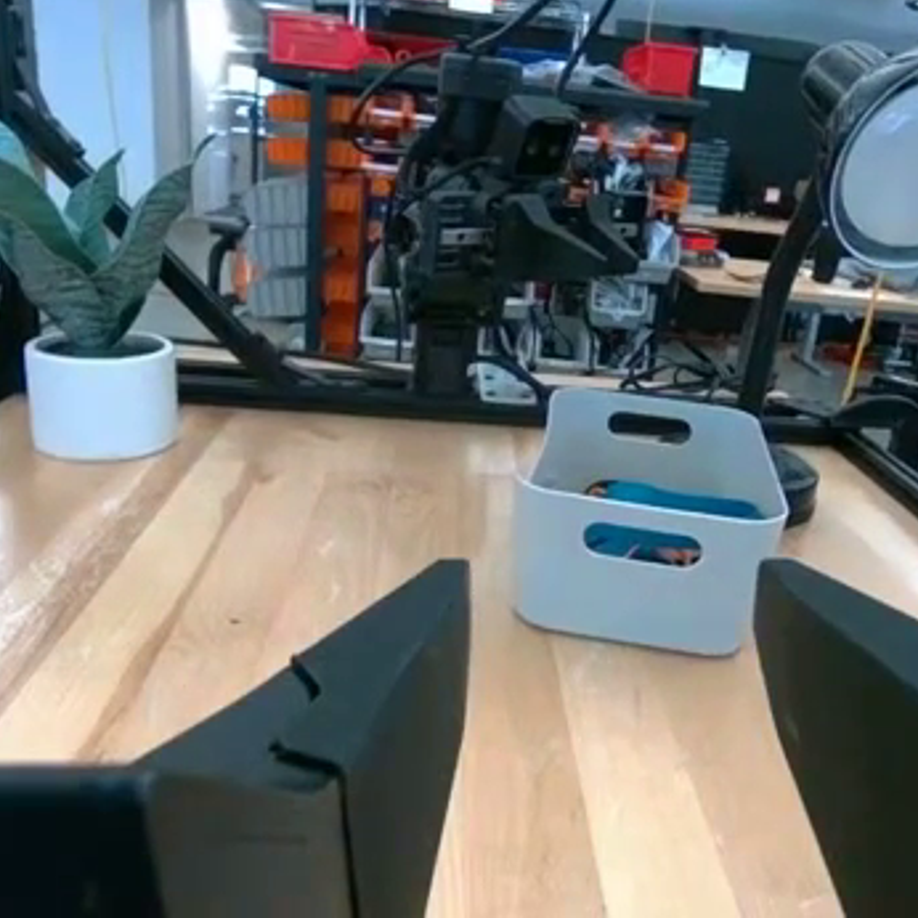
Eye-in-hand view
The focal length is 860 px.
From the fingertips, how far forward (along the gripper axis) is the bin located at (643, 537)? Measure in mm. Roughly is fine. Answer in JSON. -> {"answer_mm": 293}
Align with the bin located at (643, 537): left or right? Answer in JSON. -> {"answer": "right"}
